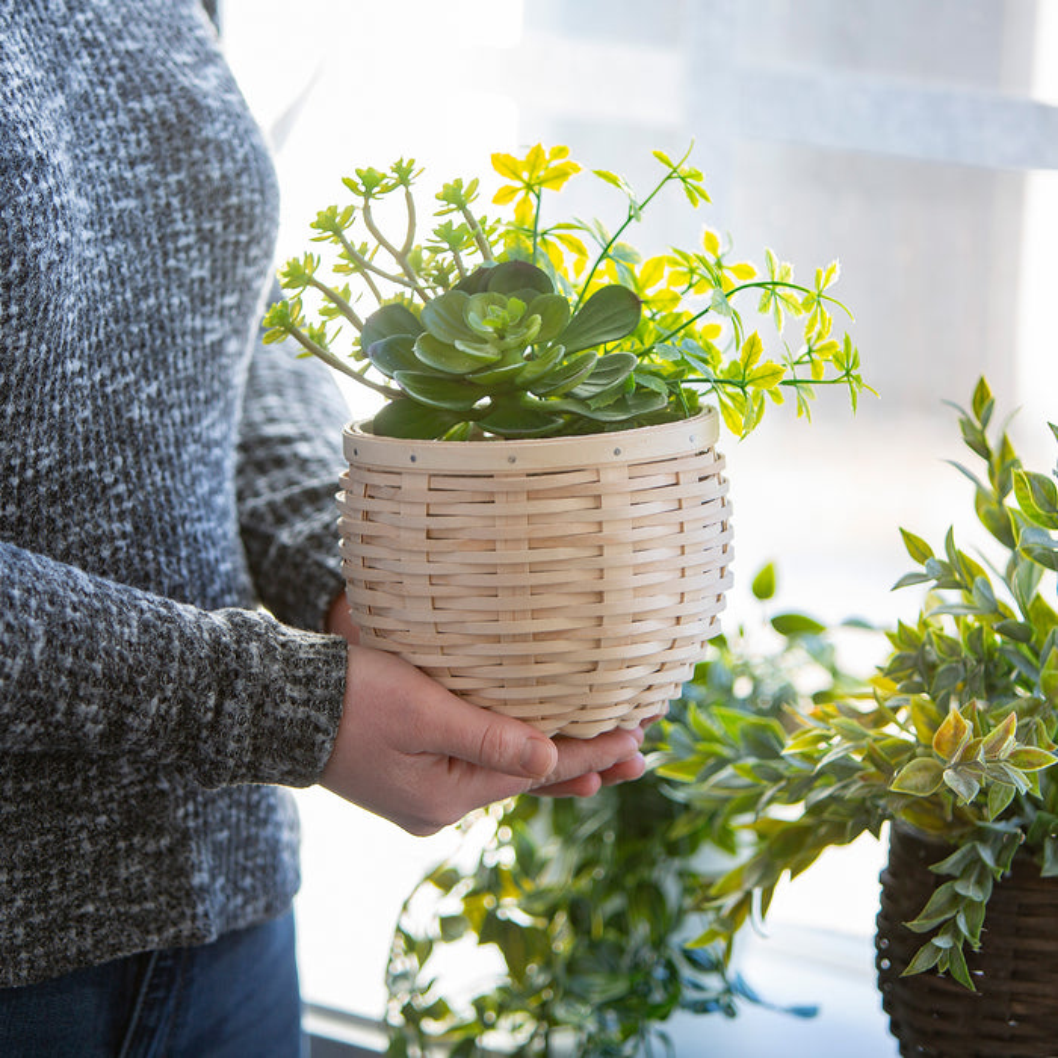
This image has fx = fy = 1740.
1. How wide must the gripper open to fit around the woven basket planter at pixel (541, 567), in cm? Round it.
20 cm
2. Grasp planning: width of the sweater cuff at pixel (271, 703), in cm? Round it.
8 cm
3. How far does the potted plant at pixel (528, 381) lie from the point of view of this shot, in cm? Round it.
86 cm
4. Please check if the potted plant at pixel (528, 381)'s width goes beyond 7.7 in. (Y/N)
Y
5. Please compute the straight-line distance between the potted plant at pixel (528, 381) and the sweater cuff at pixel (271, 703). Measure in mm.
222 mm
